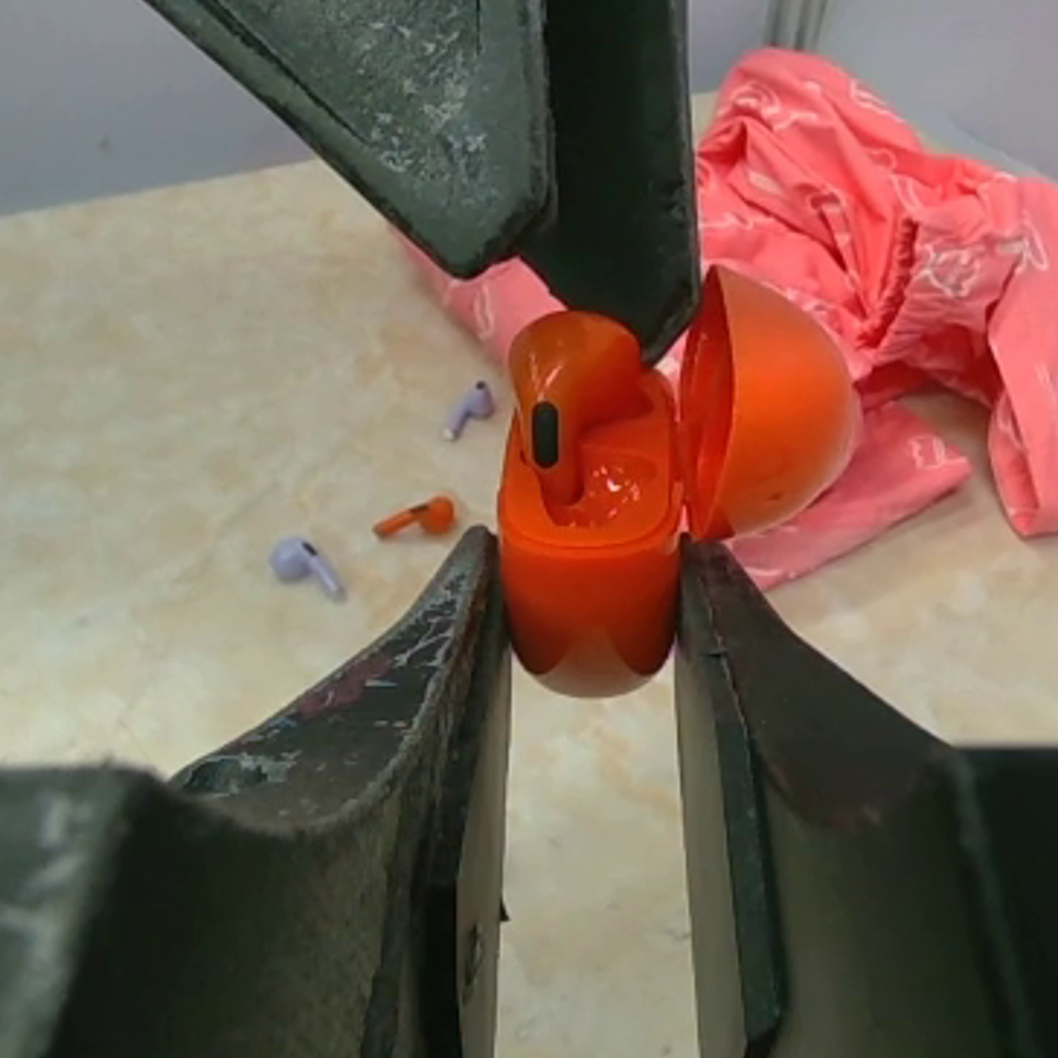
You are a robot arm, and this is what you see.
Prompt: If a marble started at the lid and rolled straight toward the left edge of the photo, would it cross the photo's centre line?
(a) no
(b) yes
Response: b

Prompt: Measuring how far the lid is from the orange bud, with the tape's end hooked on the orange bud, which way does the tape run across the photo: right or left?
(a) right
(b) left
Response: a

